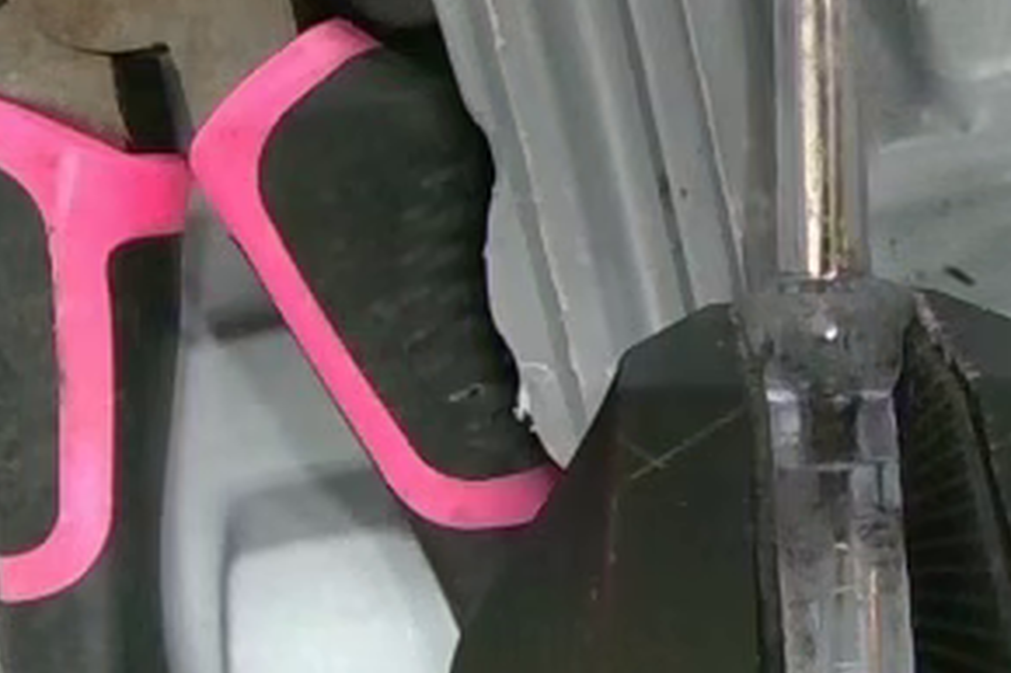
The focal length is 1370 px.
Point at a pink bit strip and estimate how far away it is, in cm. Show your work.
Location: (102, 200)
Edge pixels: (71, 130), (104, 540)
Size in the image = √((104 − 71)² + (540 − 130)²) = 411 px
Physical size ≈ 3.5 cm
Distance = focal length × physical size / size in the image = 1370 × 3.5 / 411 = 11.7 cm
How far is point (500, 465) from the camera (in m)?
0.11
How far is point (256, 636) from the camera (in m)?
0.12
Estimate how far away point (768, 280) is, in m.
0.10
